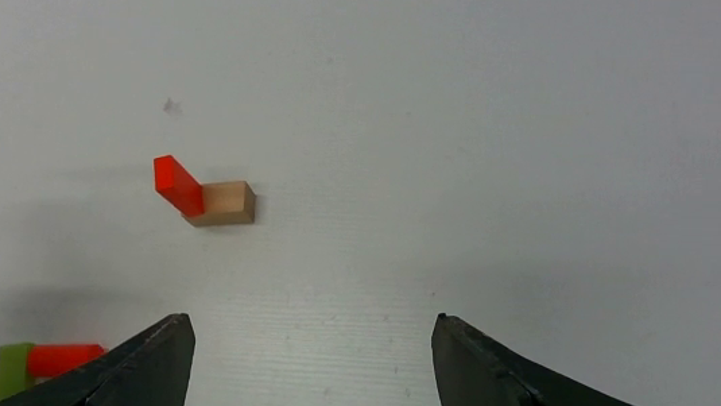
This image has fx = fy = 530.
Question: Of two statements, 'the red block near (177, 186) is left of the centre' and 'the red block near (177, 186) is right of the centre', which is false, the second or the first?
Answer: the second

Question: Scanning the photo from top to bottom, do you reach the red block near (177, 186) before the lime-green block near (12, 379)?
Answer: yes

Question: If one sentence says the red block near (177, 186) is not left of centre and another says the red block near (177, 186) is not right of centre, which sentence is wrong, the first or the second?
Answer: the first

